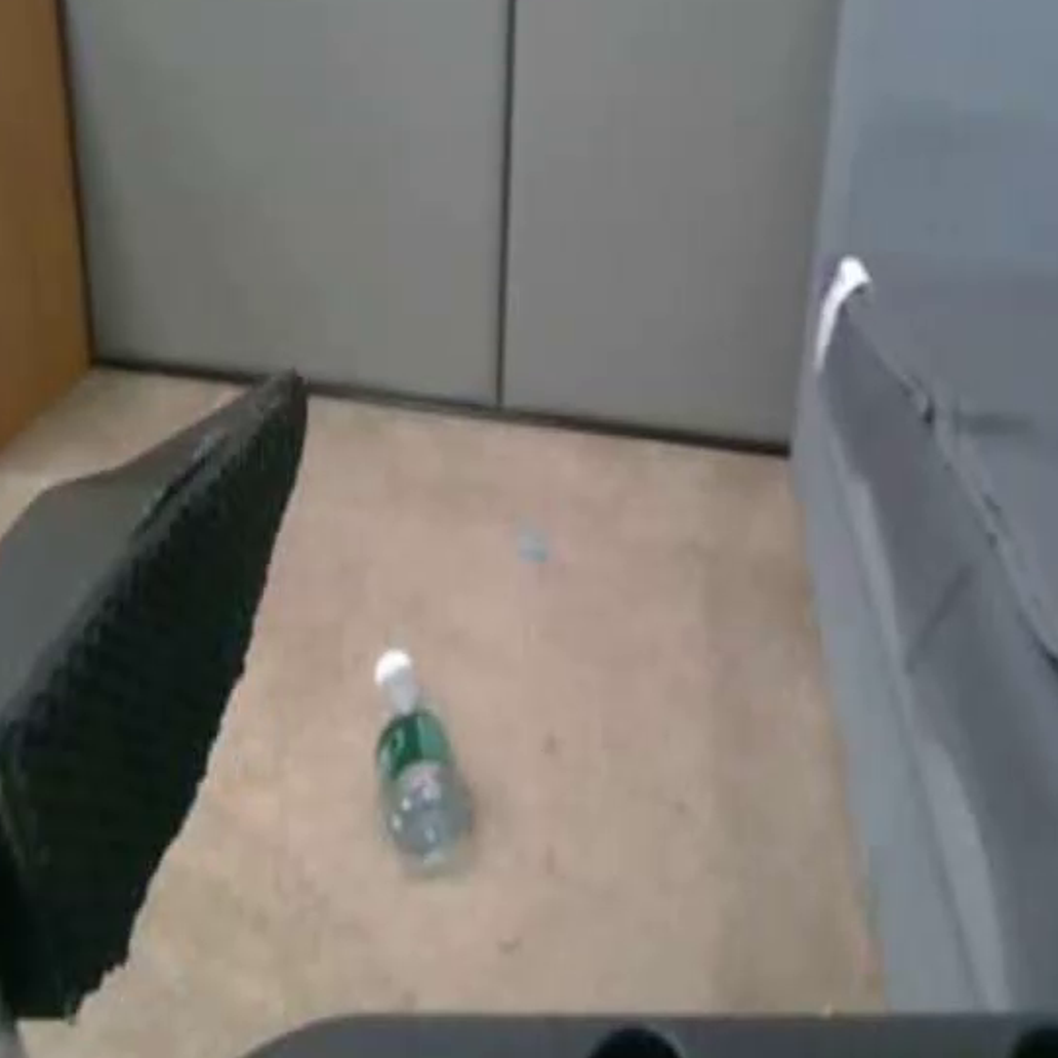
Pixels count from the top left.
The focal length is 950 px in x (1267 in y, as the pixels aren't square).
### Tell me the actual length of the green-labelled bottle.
178 millimetres

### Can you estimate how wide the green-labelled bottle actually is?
62 millimetres

